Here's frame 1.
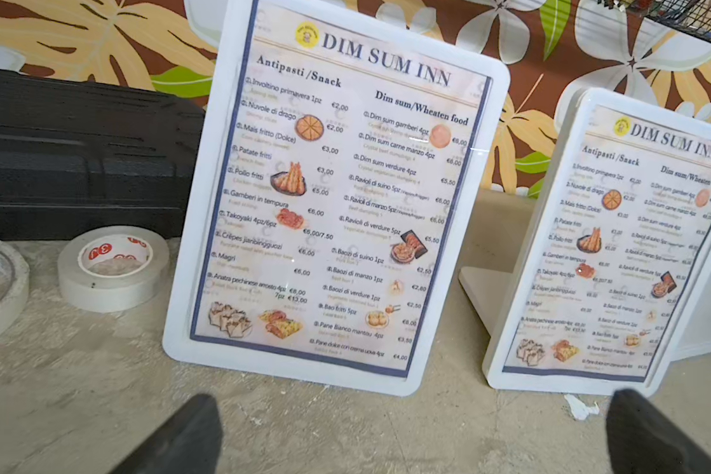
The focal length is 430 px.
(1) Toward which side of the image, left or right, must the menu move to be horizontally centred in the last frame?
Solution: left
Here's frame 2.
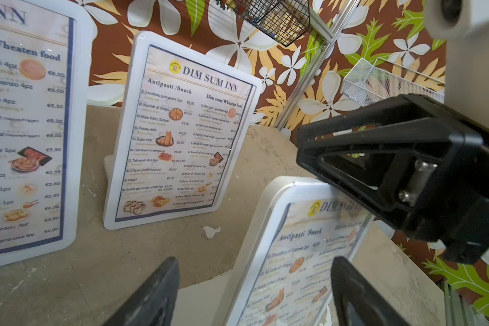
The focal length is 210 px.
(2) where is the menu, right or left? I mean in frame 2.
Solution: right
